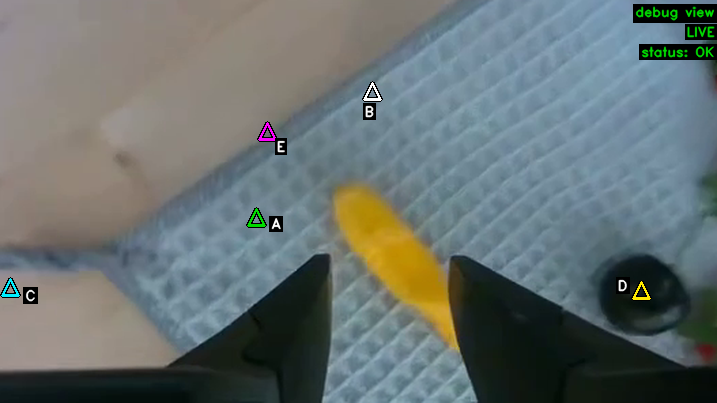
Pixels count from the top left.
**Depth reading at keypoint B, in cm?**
Estimated at 12.9 cm.

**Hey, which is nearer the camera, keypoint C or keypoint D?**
Closer: keypoint C

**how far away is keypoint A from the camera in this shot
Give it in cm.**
Somewhere near 12.5 cm.

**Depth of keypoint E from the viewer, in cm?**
I'd say 12.7 cm.

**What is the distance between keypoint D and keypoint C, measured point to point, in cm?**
approx 18.0 cm

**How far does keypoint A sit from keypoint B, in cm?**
Looks like 4.9 cm.

